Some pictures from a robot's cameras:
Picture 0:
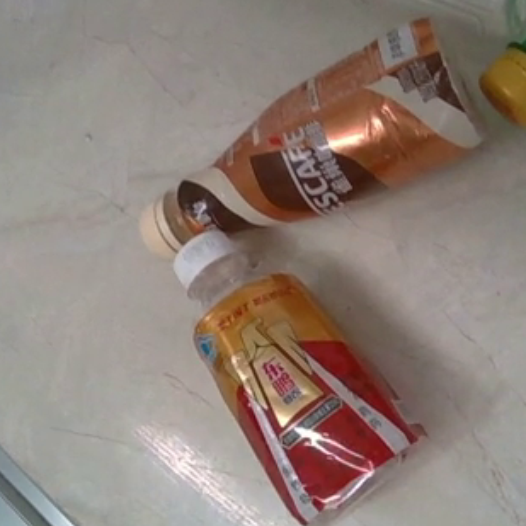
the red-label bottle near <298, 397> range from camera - 25.3 centimeters
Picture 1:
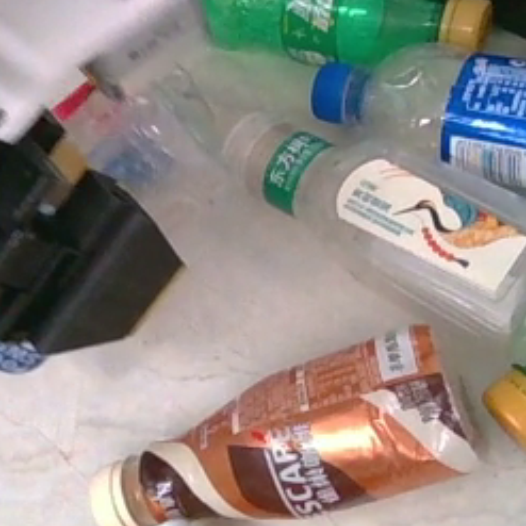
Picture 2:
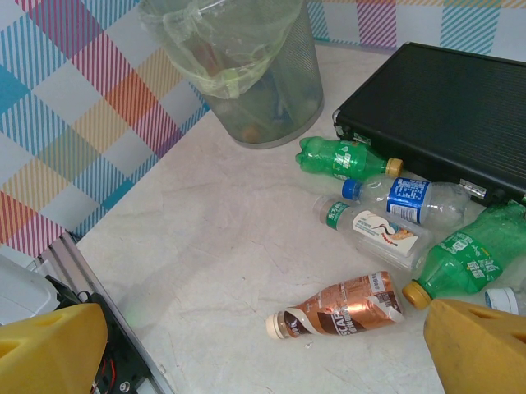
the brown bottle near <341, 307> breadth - 5.3 centimeters
